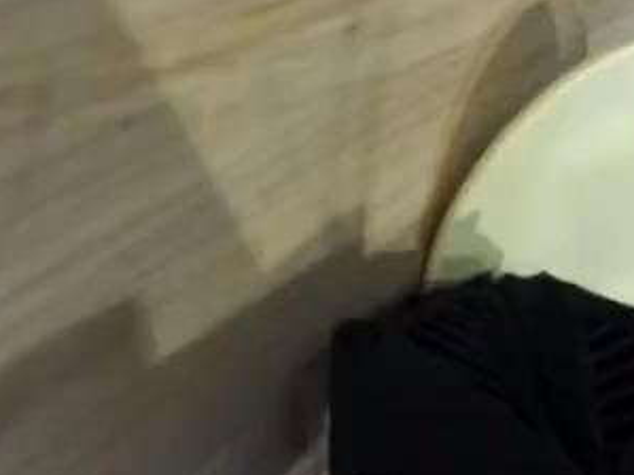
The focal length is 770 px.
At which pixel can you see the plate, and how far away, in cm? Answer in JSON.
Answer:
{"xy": [615, 162], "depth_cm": 20.0}

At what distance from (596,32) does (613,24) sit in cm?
1.6

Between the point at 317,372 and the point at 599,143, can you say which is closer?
the point at 317,372

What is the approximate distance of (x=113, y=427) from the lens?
115mm

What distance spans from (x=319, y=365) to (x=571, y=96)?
88 millimetres

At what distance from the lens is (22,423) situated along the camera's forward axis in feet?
0.329

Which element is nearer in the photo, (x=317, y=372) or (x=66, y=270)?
(x=66, y=270)

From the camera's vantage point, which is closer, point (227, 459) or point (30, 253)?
point (30, 253)

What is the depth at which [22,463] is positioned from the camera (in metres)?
0.103

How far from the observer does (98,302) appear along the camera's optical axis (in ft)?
0.342

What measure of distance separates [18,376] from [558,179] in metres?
0.143

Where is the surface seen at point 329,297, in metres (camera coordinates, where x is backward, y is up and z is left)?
(-0.158, -0.012, -0.003)

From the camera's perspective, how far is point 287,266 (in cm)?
14.0

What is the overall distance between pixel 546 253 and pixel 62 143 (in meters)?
0.146

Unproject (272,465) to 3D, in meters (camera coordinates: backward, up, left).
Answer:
(-0.161, -0.048, 0.009)

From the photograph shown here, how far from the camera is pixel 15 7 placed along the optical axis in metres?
0.080

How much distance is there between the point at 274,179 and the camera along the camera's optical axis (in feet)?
0.420

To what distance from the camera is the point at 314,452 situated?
0.177 meters
